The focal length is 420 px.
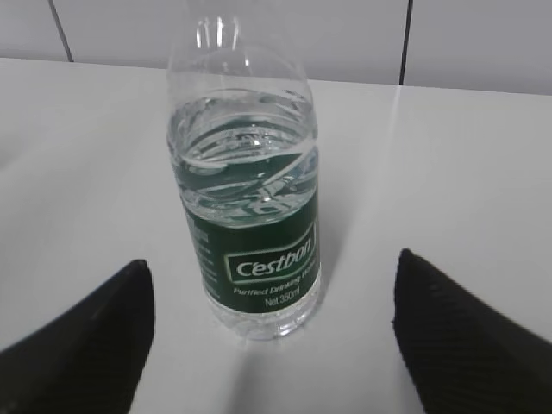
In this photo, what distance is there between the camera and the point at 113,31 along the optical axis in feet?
1.674

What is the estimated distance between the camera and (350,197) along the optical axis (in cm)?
29.5

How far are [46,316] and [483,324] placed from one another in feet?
0.762

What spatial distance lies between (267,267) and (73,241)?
0.167 m

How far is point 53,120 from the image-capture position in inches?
16.57

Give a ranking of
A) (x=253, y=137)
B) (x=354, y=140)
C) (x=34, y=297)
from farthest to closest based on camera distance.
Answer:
(x=354, y=140) > (x=34, y=297) > (x=253, y=137)

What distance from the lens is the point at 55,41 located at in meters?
0.546

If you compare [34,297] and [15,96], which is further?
[15,96]

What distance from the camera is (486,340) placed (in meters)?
0.077

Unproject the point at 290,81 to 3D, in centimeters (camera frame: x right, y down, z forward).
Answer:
(1.3, -11.8, 45.3)

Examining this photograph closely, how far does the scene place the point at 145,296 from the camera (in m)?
0.111

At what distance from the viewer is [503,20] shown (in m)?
0.379

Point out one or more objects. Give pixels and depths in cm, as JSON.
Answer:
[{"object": "bottle", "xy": [251, 216], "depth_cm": 16.2}]

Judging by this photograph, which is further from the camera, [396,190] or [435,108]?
[435,108]

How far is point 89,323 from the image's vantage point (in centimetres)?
8.4

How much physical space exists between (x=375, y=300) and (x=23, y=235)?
0.237 metres

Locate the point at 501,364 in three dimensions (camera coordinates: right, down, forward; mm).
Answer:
(37, 28, 70)

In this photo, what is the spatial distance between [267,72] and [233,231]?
0.351 metres
